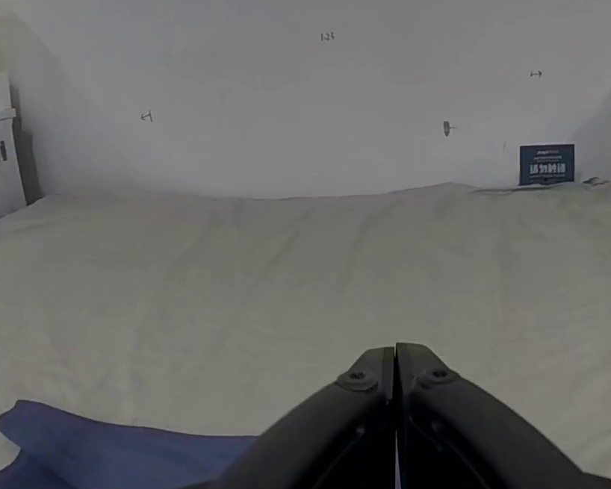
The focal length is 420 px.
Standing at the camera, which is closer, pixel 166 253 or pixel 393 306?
pixel 393 306

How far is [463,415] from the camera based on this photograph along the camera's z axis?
7.5 centimetres

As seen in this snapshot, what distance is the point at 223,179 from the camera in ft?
4.486

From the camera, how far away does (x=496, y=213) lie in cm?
90.9

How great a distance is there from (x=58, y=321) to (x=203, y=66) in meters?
0.900

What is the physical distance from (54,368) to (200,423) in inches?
10.24

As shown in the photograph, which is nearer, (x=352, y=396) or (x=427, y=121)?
(x=352, y=396)

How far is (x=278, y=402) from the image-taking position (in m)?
0.479

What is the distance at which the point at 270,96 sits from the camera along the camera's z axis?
122.9cm

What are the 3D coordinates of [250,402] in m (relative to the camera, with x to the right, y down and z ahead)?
(-0.069, 0.184, 0.482)

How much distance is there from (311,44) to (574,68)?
789 mm

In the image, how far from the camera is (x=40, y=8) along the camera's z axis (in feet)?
4.317

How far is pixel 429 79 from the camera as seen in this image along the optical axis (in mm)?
1097

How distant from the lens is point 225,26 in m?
1.179

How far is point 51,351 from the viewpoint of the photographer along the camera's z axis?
585 mm

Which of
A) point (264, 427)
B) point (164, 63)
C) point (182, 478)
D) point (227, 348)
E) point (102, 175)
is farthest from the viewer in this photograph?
point (102, 175)

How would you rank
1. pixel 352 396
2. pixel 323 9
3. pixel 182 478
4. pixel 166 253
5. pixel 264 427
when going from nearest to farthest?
pixel 352 396
pixel 182 478
pixel 264 427
pixel 166 253
pixel 323 9

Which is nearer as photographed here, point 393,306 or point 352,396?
point 352,396

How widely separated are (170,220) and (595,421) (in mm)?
1029

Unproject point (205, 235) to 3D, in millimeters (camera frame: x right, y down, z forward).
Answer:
(-234, -16, 990)

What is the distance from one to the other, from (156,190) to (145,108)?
11.02 inches

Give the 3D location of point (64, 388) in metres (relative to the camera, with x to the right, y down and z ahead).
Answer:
(-0.328, 0.201, 0.508)

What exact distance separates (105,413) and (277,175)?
0.958m
